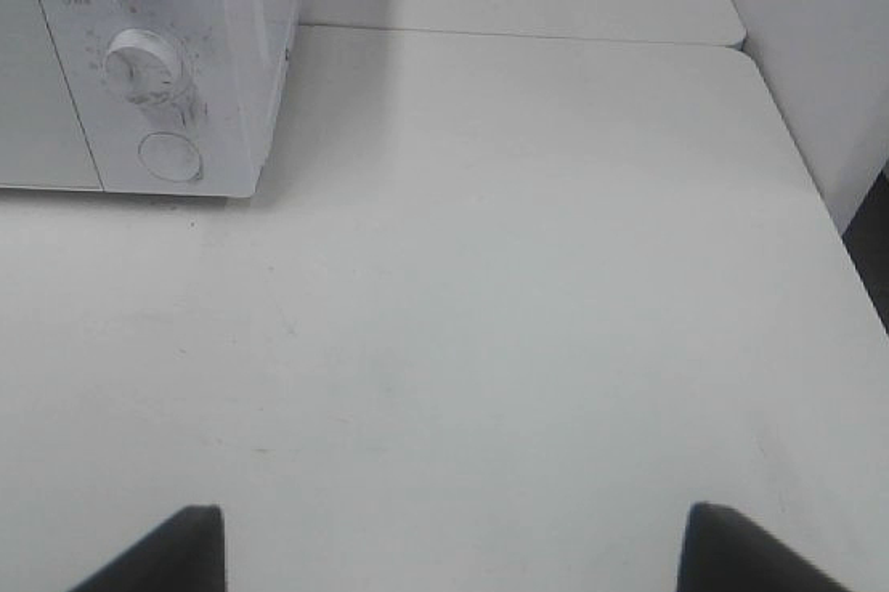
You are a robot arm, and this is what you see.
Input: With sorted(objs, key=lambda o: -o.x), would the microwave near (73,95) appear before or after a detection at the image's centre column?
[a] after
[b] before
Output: [a] after
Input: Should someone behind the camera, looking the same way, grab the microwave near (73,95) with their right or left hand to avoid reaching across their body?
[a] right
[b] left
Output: [b] left
